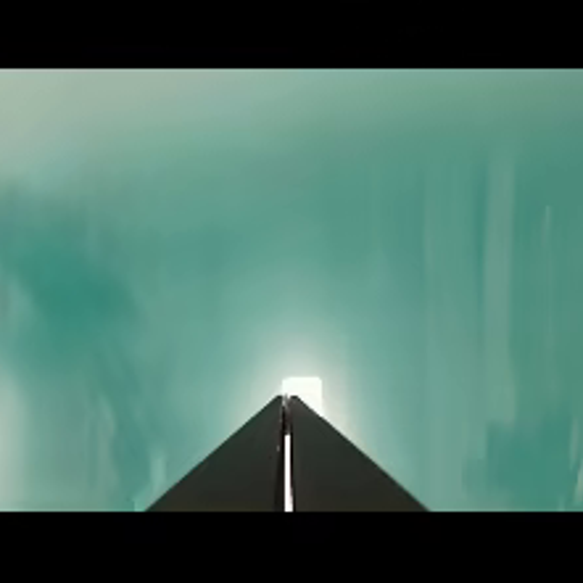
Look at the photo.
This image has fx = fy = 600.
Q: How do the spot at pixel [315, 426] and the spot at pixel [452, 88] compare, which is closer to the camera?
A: the spot at pixel [315, 426]
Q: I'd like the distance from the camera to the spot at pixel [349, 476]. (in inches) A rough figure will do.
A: roughly 5 inches
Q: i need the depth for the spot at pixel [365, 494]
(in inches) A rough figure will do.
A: roughly 4 inches
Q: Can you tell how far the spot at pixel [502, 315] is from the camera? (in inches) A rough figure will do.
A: roughly 15 inches
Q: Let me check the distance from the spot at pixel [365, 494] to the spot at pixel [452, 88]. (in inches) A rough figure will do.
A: roughly 14 inches
